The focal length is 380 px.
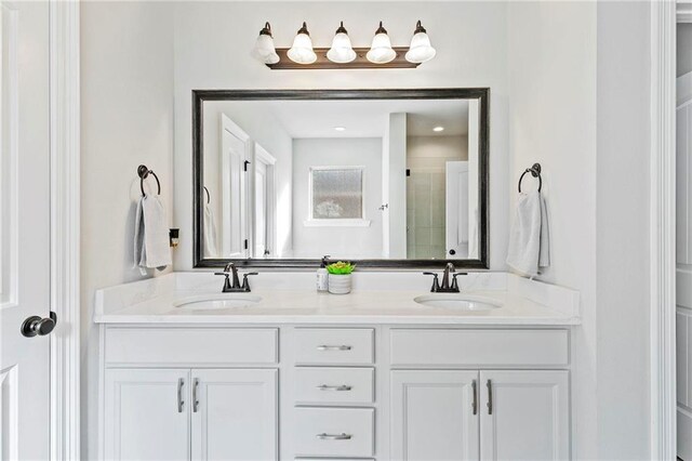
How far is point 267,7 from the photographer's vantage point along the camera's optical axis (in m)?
1.99

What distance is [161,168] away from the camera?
1870 mm

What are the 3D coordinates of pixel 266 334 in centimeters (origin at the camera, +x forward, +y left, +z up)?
(142, 30, -40)

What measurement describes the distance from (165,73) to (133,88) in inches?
13.4

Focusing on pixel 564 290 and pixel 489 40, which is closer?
pixel 564 290

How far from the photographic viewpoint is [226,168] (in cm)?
203

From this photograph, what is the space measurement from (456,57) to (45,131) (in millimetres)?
1813

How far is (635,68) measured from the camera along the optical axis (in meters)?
1.29

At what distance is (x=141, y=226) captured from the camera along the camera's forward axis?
162 cm

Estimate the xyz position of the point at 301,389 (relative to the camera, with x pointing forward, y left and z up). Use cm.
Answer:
(142, 17, -60)

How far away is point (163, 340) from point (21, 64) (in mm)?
997

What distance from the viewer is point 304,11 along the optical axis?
199 centimetres

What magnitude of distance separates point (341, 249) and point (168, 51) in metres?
1.36

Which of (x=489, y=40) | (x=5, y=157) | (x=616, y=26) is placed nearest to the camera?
(x=5, y=157)

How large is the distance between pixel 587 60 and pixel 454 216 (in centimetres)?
88

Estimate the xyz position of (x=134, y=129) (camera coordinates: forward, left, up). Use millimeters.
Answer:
(1637, 920, 440)

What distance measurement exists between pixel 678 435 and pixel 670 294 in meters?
0.55

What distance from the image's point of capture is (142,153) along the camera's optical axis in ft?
5.57

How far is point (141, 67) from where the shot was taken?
1.68m

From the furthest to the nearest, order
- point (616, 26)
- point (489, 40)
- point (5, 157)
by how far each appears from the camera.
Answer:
point (489, 40), point (616, 26), point (5, 157)

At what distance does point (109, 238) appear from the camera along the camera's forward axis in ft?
4.86

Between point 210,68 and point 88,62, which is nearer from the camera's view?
point 88,62

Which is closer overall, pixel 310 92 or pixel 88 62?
pixel 88 62
